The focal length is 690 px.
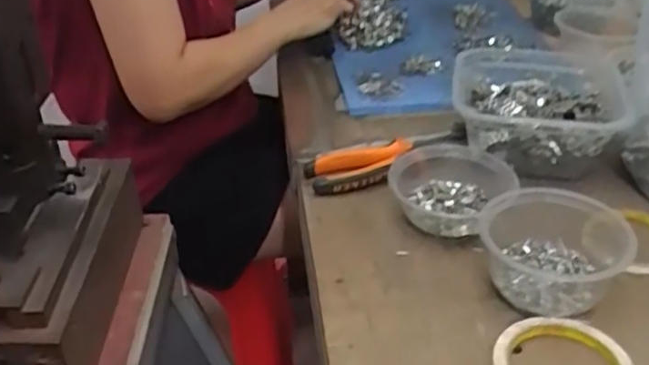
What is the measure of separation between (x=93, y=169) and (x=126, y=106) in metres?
0.255

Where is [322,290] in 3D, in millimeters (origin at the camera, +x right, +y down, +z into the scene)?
(-1, 89, 569)

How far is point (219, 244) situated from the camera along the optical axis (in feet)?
3.200

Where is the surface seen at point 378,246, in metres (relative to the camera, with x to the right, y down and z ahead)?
(0.048, 0.057, 0.622)

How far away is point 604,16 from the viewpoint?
3.088ft

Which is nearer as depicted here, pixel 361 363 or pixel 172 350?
pixel 361 363

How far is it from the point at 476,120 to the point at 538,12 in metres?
0.405

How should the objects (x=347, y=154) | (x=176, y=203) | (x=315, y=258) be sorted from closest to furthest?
(x=315, y=258) < (x=347, y=154) < (x=176, y=203)

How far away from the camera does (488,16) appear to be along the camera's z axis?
3.558ft

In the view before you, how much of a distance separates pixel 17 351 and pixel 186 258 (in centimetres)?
50.4

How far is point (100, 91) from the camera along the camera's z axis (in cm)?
82.8

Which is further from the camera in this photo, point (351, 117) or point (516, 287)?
point (351, 117)

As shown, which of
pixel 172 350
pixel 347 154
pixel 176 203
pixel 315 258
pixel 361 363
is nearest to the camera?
pixel 361 363

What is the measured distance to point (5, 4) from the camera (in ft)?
1.520

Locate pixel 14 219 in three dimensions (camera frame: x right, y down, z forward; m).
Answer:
(-0.233, 0.028, 0.525)

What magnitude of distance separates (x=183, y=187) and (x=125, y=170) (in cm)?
24.1

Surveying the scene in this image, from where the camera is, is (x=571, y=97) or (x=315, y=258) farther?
(x=571, y=97)

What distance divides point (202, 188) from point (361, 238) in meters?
0.336

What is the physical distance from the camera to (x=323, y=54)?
959 mm

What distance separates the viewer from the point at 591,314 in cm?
53.5

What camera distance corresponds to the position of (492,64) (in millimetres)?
817

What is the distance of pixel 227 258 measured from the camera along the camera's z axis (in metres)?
0.996

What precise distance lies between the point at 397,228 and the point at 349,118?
0.226 meters
